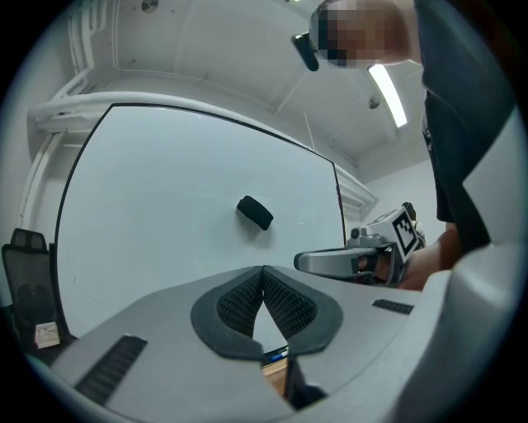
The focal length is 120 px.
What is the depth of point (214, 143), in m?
0.39
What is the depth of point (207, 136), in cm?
38.3
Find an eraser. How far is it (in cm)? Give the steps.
Location: (256, 213)
Opposite edges: (240, 200), (270, 223)
Span in pixels = sqrt((270 - 240)^2 + (223 - 200)^2) = 38 px
Actual span ≈ 11.3 cm
Distance from the camera = focal length * actual span / span in pixels = 120 * 11.3 / 38 = 35.7 cm
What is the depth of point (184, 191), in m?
0.32
